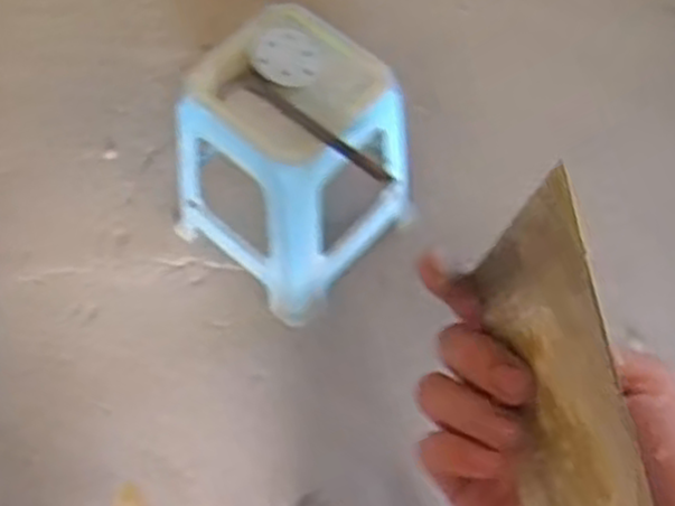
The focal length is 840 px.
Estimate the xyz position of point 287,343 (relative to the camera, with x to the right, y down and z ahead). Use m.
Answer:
(-0.102, 0.182, 1.706)

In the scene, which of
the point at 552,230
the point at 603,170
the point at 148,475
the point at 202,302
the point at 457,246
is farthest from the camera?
the point at 603,170

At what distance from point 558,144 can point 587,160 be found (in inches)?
4.34

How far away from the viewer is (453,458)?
1.083ft

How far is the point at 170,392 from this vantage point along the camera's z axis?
5.405 ft

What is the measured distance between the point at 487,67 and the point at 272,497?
1.356 m

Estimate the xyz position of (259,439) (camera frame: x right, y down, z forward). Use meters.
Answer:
(-0.151, 0.358, 1.623)

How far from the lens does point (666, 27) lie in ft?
7.230

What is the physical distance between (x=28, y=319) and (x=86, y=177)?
1.227 ft

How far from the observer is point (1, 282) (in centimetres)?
174.4

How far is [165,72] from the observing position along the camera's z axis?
2026mm

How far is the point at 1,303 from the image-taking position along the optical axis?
1712 mm

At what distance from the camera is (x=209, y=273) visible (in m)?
1.762

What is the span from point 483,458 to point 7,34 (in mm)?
2099

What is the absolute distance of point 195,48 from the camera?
2.064 metres

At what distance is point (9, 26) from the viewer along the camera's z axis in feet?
6.945

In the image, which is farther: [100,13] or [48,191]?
[100,13]

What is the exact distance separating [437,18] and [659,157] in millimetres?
686

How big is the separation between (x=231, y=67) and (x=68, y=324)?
2.202 ft

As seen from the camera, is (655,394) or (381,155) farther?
(381,155)

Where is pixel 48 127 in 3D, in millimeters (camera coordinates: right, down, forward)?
(-695, -303, 1977)

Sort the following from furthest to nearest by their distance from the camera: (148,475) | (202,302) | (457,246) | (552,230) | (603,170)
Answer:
1. (603,170)
2. (457,246)
3. (202,302)
4. (148,475)
5. (552,230)
